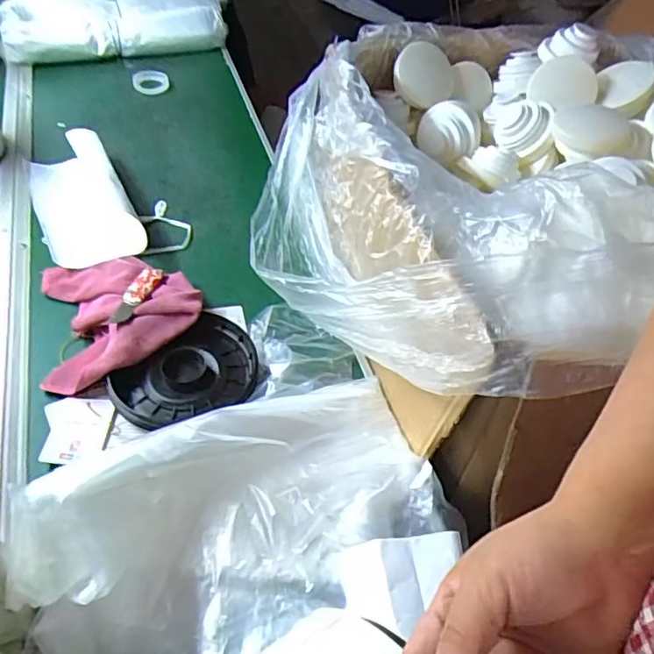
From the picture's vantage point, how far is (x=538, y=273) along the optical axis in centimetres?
42.8

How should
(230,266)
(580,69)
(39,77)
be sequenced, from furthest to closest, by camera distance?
1. (39,77)
2. (580,69)
3. (230,266)

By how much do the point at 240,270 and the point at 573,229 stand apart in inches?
15.74

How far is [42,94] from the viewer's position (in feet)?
3.07

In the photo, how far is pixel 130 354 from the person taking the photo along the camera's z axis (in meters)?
0.56

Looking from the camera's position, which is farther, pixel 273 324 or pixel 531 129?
pixel 531 129

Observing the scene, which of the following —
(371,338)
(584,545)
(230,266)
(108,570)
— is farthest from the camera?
(230,266)

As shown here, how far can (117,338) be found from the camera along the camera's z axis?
1.866 feet

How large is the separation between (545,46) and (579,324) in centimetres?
61.5

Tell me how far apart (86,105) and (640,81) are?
0.83m

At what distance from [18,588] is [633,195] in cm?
52.1

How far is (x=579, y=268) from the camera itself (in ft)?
1.40

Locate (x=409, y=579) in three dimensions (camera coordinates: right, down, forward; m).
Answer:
(0.063, 0.192, 0.443)

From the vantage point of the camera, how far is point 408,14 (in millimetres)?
2291

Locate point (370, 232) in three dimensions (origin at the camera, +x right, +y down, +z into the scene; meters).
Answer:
(0.042, -0.092, 0.565)

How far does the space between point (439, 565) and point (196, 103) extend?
82.2 centimetres

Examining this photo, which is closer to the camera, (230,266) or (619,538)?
(619,538)

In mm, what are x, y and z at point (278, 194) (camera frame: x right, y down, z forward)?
(-59, -162, 709)

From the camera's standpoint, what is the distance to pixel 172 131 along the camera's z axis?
0.90 meters

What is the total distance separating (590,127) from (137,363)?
654 millimetres

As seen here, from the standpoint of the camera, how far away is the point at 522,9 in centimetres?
240.8

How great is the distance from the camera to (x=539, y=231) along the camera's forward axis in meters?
0.45

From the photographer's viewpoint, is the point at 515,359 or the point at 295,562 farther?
the point at 295,562
